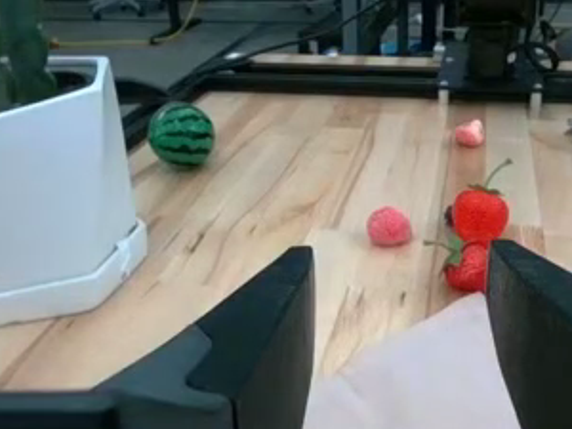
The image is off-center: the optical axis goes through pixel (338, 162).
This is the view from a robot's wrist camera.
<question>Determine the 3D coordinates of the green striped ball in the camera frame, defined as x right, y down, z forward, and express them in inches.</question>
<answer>(-5.7, -1.2, 22.5)</answer>
